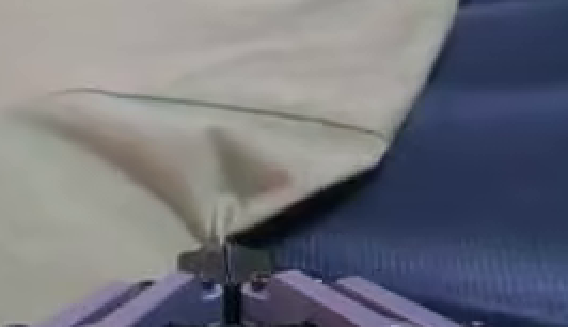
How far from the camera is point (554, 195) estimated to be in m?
0.260

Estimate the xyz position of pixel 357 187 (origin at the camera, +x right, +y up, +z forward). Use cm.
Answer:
(2.5, -0.8, 26.2)

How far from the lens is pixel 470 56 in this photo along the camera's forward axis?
0.999 feet

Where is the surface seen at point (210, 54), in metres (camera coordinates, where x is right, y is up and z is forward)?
(-0.032, 0.047, 0.298)

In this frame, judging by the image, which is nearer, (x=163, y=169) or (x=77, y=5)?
(x=163, y=169)

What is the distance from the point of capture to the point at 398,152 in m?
0.272

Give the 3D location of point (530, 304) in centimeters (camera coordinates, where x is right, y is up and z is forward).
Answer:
(7.5, -4.3, 23.5)

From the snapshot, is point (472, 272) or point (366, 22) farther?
point (366, 22)

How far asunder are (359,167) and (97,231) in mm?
97

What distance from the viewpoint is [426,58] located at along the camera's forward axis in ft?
0.988

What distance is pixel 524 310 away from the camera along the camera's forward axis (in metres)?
0.233

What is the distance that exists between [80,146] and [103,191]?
0.079ft

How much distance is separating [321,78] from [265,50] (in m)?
0.029

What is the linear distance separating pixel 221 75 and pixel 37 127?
0.078 m

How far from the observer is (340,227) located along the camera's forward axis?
0.252 m

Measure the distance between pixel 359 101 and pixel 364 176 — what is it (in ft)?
0.110

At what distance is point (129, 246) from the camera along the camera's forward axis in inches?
9.49

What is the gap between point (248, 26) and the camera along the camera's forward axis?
1.025 ft

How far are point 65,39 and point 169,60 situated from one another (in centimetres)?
5.3

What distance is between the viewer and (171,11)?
32.0cm
